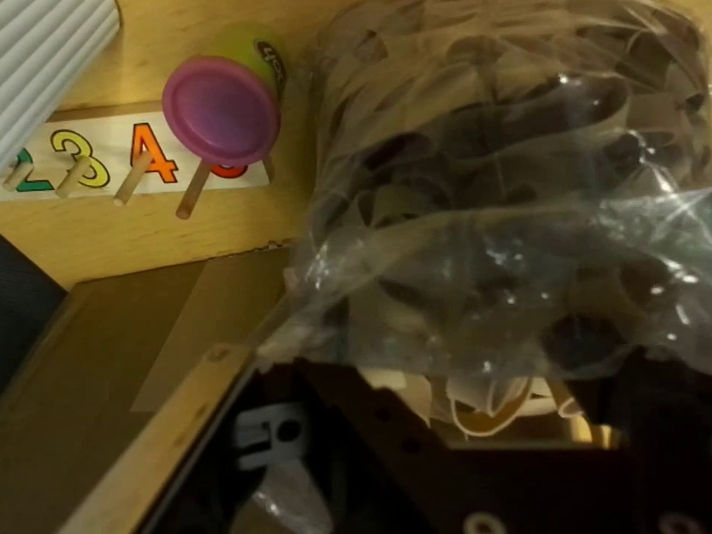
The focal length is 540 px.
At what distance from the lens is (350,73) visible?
201 mm

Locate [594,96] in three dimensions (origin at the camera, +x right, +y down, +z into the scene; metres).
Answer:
(0.066, -0.048, 0.152)

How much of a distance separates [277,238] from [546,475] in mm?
289

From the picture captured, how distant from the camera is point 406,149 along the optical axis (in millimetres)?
160

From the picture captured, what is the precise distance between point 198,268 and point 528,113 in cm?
28.0

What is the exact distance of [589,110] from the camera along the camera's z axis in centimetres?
15.1

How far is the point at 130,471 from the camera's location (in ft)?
0.279

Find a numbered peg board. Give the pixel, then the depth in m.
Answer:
(106,159), 0.324 m

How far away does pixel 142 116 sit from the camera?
29.8cm

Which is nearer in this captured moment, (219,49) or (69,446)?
(219,49)

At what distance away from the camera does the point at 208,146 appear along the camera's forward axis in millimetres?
249

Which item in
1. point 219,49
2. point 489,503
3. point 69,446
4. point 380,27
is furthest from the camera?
point 69,446

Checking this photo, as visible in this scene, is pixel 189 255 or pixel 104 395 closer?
pixel 104 395

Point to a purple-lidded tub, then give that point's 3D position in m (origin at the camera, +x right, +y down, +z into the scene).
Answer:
(222,110), at (-0.058, -0.067, 0.235)

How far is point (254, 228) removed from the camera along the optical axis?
1.167 feet

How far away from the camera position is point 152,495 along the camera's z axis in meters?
0.079

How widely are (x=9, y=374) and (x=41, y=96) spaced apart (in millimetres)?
324

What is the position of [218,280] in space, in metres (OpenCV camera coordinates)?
(-0.091, 0.009, 0.361)

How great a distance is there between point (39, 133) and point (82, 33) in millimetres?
106
